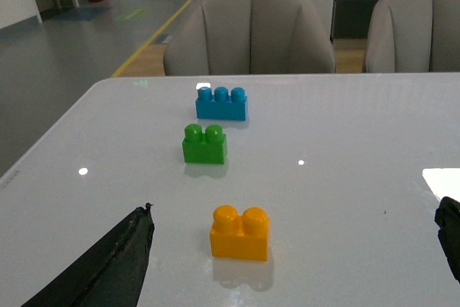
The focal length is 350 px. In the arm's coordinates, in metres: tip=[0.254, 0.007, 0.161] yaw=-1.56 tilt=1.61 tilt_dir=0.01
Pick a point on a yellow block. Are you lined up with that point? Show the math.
Yellow block: at (240, 232)
Spot straight below the gripper: below the image
Error right in the image: about -0.015 m
Error up in the image: about 0.200 m
Image right, in the arm's axes = (cos(yaw), sin(yaw)) = (cos(-1.56), sin(-1.56)) = (0.011, -1.000)
Image up, in the arm's axes = (-sin(yaw), cos(yaw)) = (1.000, 0.011)
Move = error right * image right + error up * image up = -0.015 * (0.011, -1.000) + 0.200 * (1.000, 0.011) = (0.200, 0.017) m
New position = tip + move = (0.254, 0.007) + (0.200, 0.017) = (0.454, 0.024) m
Length of the move = sqrt(0.200^2 + 0.017^2) = 0.201 m
Lined up (within 0.02 m)? 0.201 >= 0.02, so no
